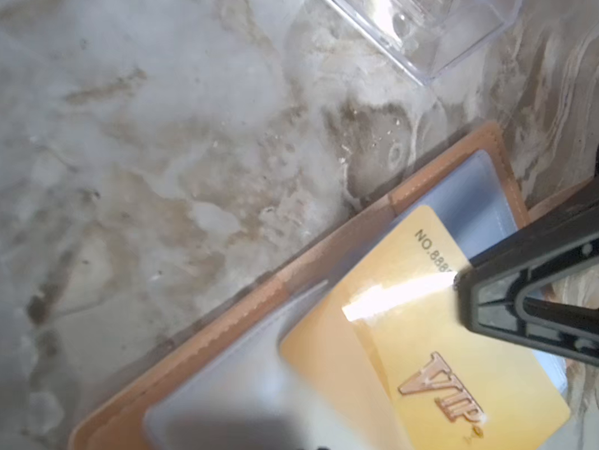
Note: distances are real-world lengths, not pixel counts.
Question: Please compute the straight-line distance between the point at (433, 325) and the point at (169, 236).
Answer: 7.5 cm.

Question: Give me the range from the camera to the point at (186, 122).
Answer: 9.8 cm.

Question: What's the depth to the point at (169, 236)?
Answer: 9.4 cm.

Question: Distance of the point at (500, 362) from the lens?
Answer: 10.9 cm.

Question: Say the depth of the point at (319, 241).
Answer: 11.2 cm.

